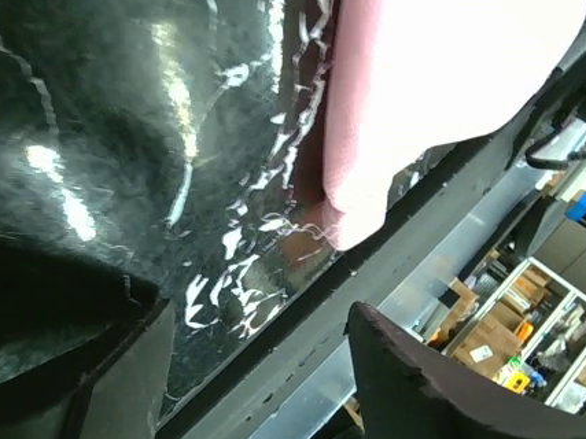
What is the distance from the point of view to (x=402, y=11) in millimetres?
123

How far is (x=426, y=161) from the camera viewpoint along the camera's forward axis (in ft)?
0.881

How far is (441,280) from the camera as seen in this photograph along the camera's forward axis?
2.278 feet

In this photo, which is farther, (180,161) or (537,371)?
(537,371)

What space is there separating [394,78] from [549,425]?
96mm

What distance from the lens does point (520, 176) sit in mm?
584

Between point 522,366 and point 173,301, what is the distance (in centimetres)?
389.2

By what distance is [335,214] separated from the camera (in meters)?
0.192

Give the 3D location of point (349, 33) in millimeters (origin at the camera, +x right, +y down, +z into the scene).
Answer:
(13, -43, 126)

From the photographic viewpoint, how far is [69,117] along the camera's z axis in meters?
0.084

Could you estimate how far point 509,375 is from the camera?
11.656 ft

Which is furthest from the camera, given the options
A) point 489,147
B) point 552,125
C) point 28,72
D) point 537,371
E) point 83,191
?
point 537,371

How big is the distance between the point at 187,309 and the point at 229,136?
6.5cm

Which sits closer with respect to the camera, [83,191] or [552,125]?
[83,191]

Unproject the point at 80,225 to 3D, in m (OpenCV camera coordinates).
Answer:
(-0.042, 0.001, 0.102)

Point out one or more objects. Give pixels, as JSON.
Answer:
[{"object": "pink t-shirt", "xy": [439, 43]}]

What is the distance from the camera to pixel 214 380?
0.838 feet

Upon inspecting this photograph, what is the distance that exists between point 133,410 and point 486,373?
12.508ft
